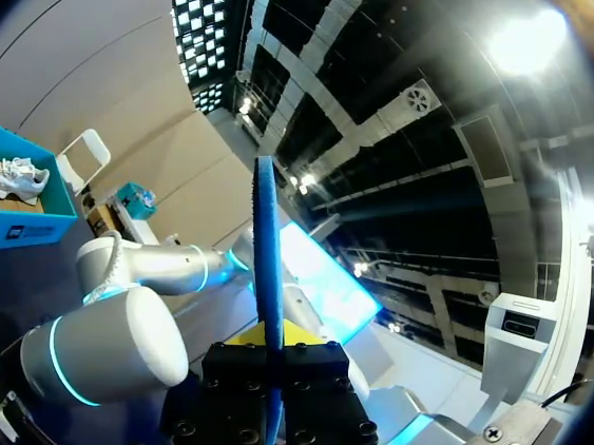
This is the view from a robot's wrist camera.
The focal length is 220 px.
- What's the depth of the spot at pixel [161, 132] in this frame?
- Approximately 221.5 cm.
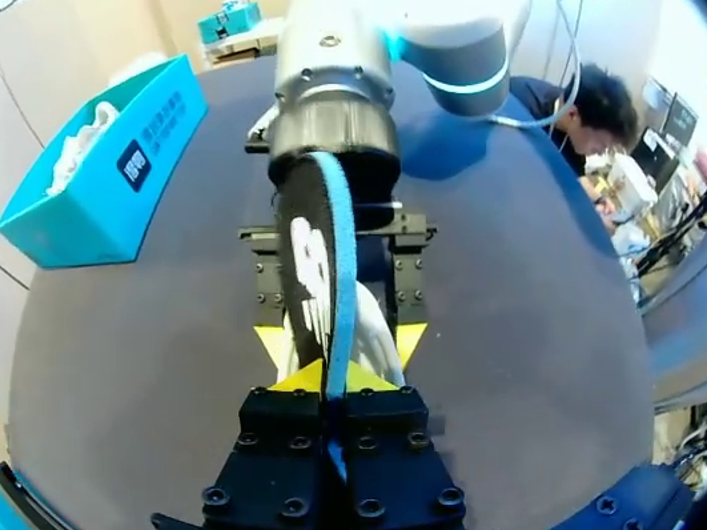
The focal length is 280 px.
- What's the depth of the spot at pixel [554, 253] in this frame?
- Approximately 26.7 cm.
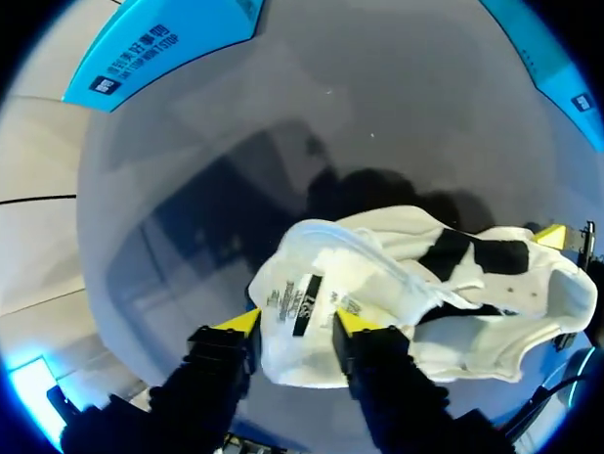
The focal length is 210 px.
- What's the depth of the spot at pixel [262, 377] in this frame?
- Approximately 19.9 cm.
